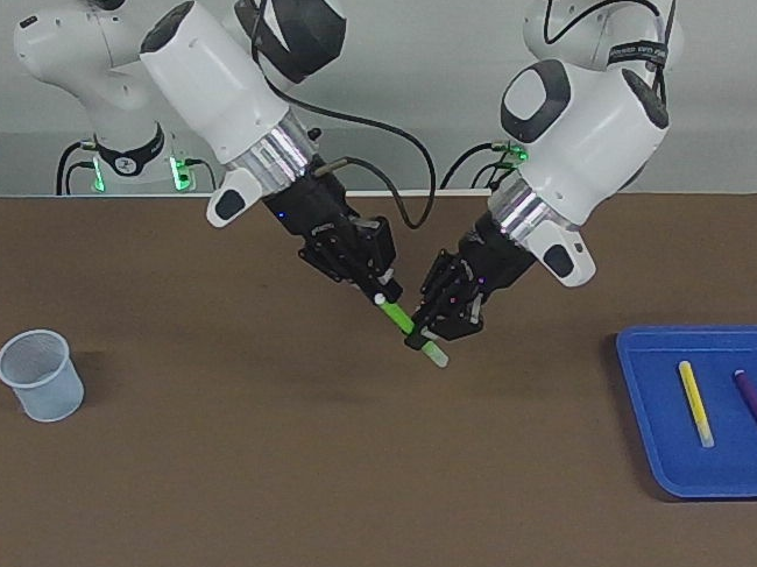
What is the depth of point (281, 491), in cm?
92.5
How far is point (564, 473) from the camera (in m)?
0.947
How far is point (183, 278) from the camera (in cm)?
113.1
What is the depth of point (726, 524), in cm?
90.6
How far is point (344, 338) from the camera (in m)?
1.068
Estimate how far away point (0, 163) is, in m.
1.948
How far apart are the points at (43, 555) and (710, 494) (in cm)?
84.1
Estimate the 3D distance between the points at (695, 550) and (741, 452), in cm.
16.8
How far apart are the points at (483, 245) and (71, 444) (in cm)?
61.1
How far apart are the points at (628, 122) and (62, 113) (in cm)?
159.3
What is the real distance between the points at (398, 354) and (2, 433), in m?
0.557
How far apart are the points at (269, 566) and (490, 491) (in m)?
0.298
